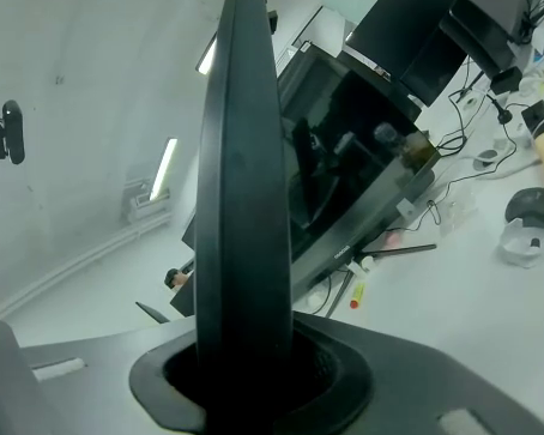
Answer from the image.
Operator: Estimate, in the real 3D scene, the distance from the spot at (169, 194) to the spot at (138, 296).
[A] 8 feet [B] 16 feet [C] 2 feet [D] 4 feet
Robot: A
Operator: camera to the spot at (164, 264) distance pls
[A] 23 feet [B] 11 feet
Robot: B
Operator: Let me know the depth of the spot at (324, 124). No need to be exact.
Robot: 1 foot
Operator: At what distance from the camera does the spot at (194, 142) appear?
[A] 11 feet [B] 17 feet [C] 8 feet
Robot: A
Operator: At what distance from the camera does the spot at (138, 296) appear?
[A] 20 feet [B] 8 feet [C] 13 feet
Robot: B
Operator: More than 20 feet between the camera and the spot at (169, 194)?
[A] No [B] Yes
Robot: A
